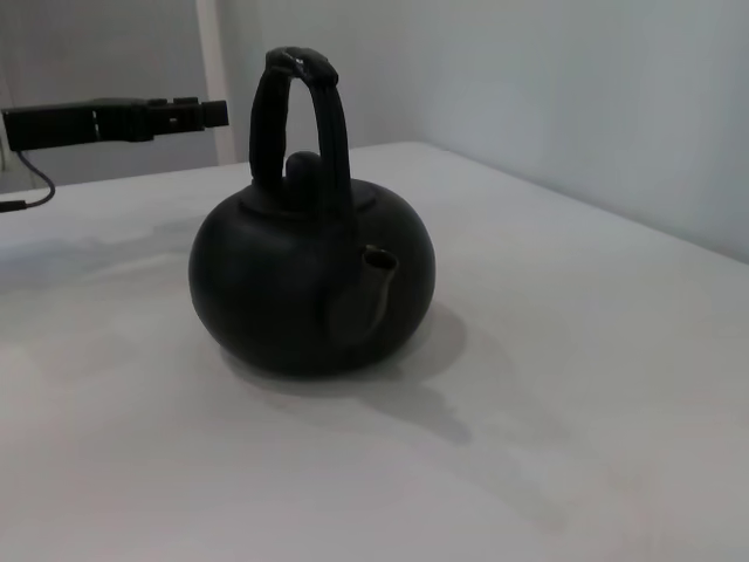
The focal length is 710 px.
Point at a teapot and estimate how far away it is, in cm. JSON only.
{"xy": [313, 262], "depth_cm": 33.6}
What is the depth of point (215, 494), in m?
0.298
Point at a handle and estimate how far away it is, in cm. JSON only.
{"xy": [287, 63], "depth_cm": 36.0}
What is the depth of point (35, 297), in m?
0.487
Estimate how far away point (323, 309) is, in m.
0.335
